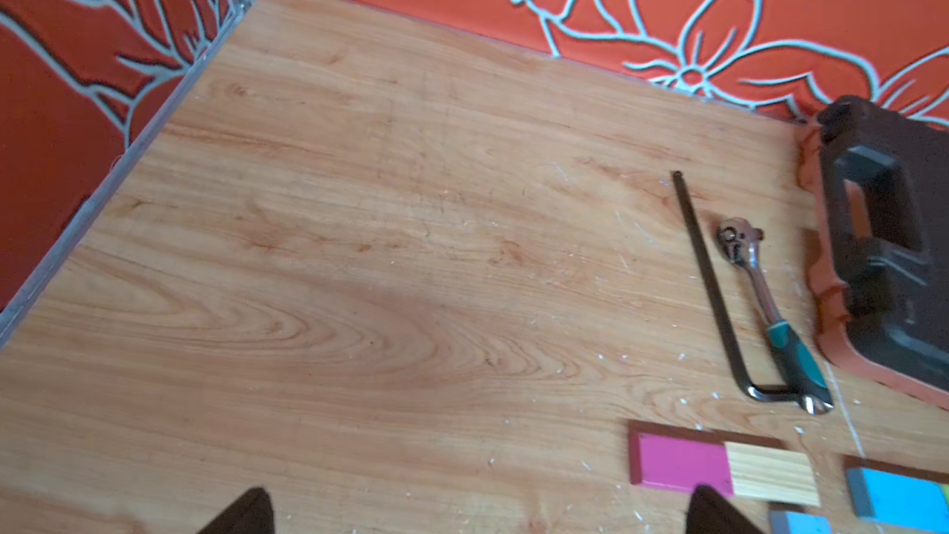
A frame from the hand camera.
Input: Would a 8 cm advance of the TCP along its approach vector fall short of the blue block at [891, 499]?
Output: Yep
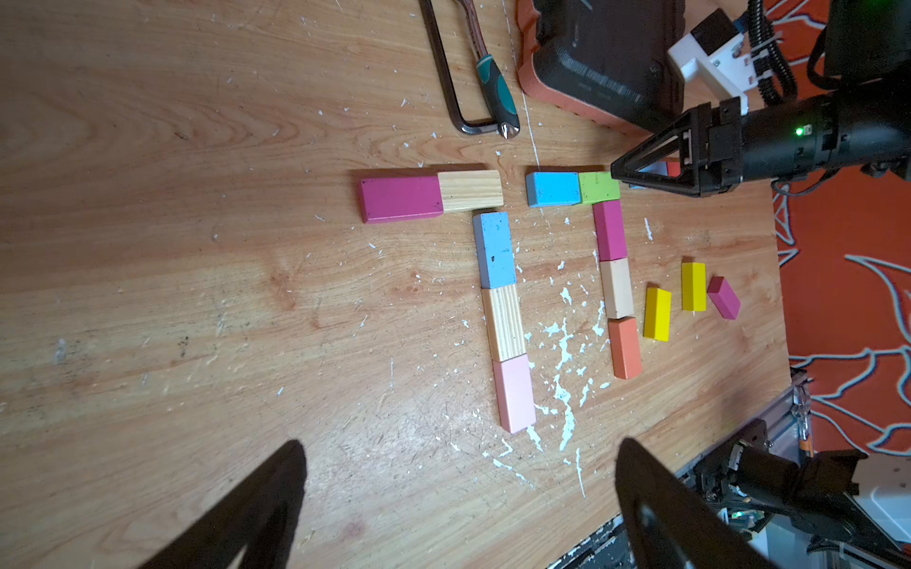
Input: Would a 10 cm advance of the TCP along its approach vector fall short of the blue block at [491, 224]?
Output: Yep
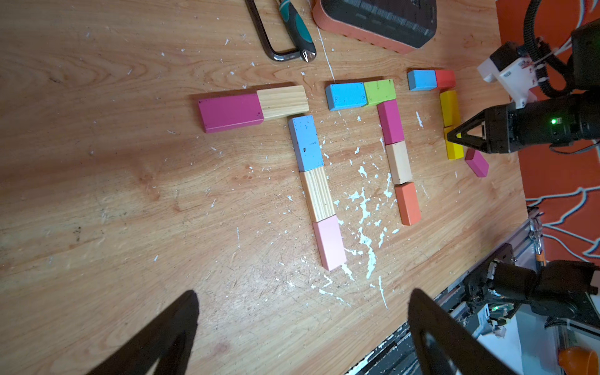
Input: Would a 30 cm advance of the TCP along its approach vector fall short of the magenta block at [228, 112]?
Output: Nope
